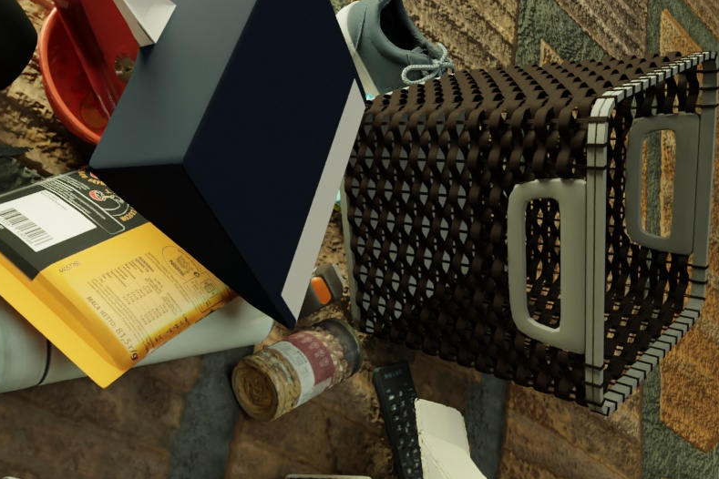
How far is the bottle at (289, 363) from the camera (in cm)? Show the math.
Endpoints: (236, 400), (358, 339)
True size ≈ 11.4 cm
Size in pixels = √((358 − 236)² + (400 − 339)²) = 136 px
Focal length ≈ 840 px
Distance = focal length × true size ÷ size in pixels = 840 × 11.4 ÷ 136 = 70.4 cm
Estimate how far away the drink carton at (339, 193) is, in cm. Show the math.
Endpoints: (370, 94), (337, 208)
True size ≈ 11.7 cm
Size in pixels = √((370 − 337)² + (208 − 94)²) = 119 px
Distance = focal length × true size ÷ size in pixels = 840 × 11.7 ÷ 119 = 82.6 cm
